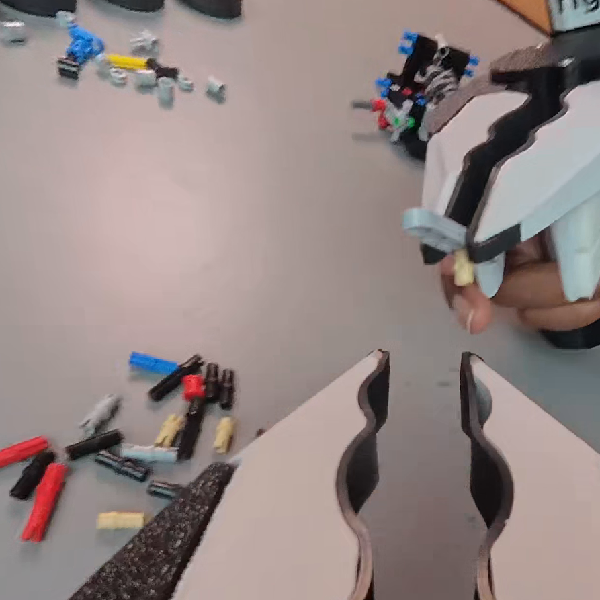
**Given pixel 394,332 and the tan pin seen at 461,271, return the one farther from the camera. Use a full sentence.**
Of pixel 394,332 and the tan pin seen at 461,271, the more remote from the camera is pixel 394,332.

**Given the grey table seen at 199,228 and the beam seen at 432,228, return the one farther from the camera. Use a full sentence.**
Of the grey table seen at 199,228 and the beam seen at 432,228, the more remote from the camera is the grey table.

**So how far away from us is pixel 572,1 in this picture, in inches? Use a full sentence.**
From where the picture was taken, pixel 572,1 is about 9.0 in away.

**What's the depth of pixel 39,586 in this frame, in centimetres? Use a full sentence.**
Along the camera's viewing axis, pixel 39,586 is 15.9 cm out.

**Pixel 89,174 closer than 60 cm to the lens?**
Yes

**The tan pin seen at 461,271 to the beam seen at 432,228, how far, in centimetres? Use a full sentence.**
The tan pin seen at 461,271 and the beam seen at 432,228 are 1.8 cm apart.

